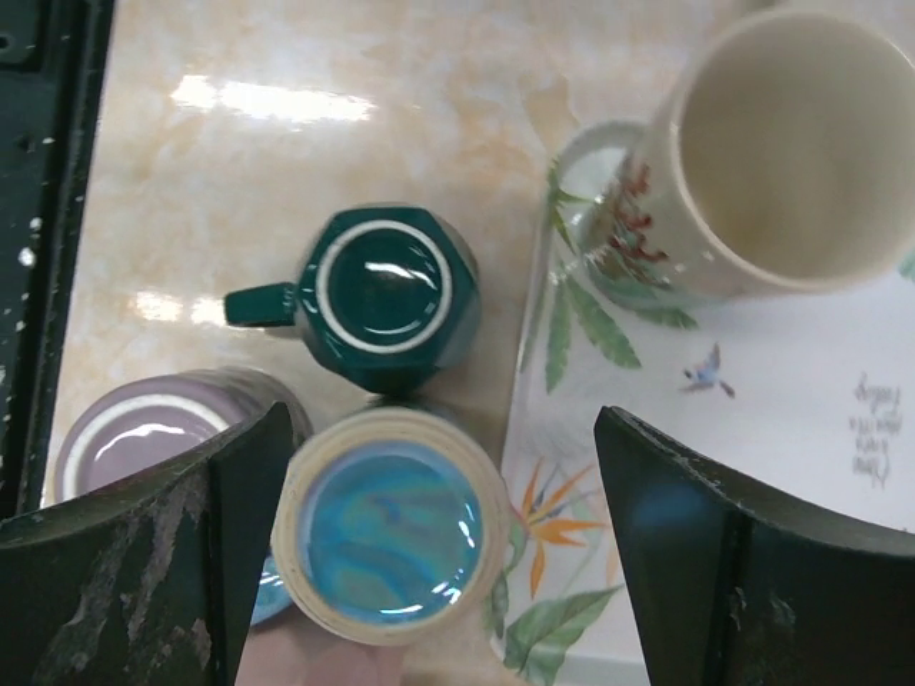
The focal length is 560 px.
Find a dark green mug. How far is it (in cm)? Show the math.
Pixel: (382, 303)
Endpoints: (326, 366), (403, 205)
Size in the image = √((403 - 326)² + (366 - 205)²) = 178 px
Actual size ≈ 6.5 cm
Distance = focal length × actual size / size in the image = 560 × 6.5 / 178 = 20.4 cm
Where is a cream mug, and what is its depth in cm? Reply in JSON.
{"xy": [764, 185], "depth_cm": 23.8}
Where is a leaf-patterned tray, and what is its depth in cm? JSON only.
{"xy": [789, 389], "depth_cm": 31.5}
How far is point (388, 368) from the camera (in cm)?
19.8
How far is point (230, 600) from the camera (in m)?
0.109
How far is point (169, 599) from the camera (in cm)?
8.5
